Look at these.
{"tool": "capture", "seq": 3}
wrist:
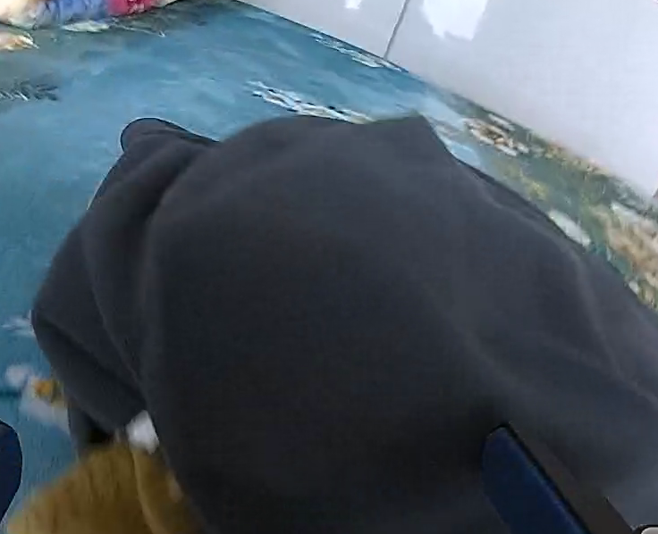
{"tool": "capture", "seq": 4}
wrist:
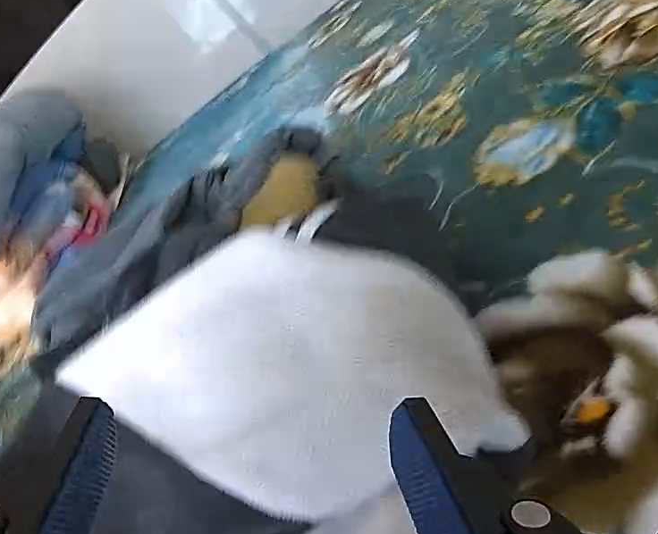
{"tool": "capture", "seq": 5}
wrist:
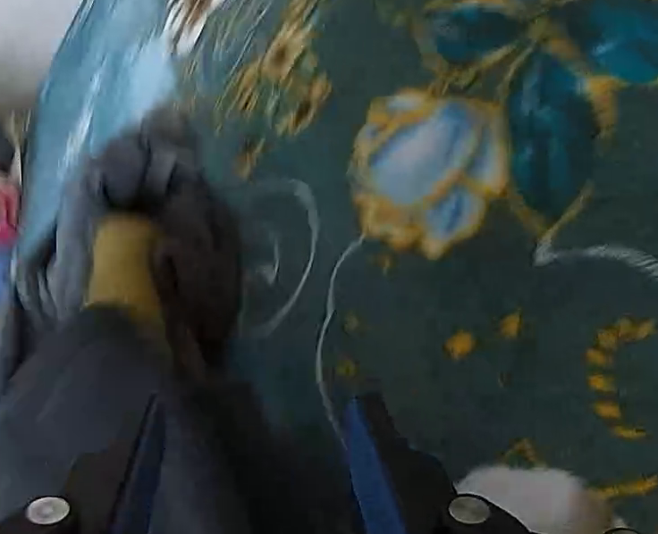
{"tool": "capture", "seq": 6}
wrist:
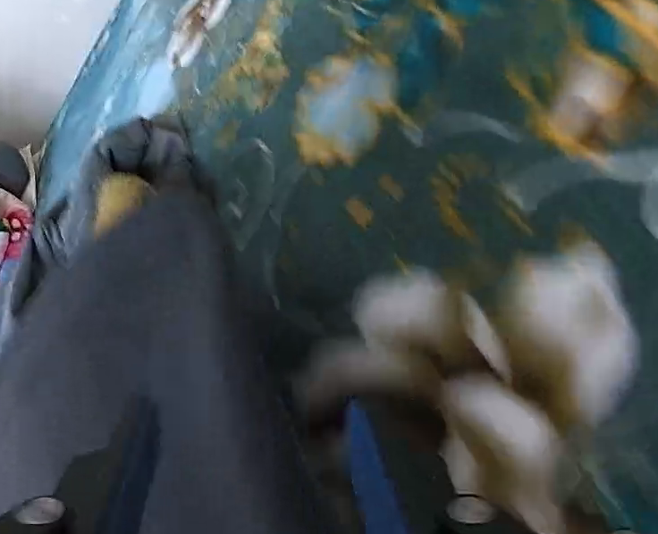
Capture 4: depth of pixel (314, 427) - 20.8 cm
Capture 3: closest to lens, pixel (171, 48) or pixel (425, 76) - pixel (171, 48)
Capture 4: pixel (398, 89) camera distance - 58.1 cm
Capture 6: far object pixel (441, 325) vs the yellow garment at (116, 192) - the yellow garment at (116, 192)
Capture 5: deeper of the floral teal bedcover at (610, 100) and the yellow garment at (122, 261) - the yellow garment
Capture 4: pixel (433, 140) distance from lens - 43.5 cm
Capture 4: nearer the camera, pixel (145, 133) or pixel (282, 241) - pixel (282, 241)
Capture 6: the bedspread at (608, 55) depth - 15.9 cm
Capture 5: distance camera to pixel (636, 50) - 14.5 cm
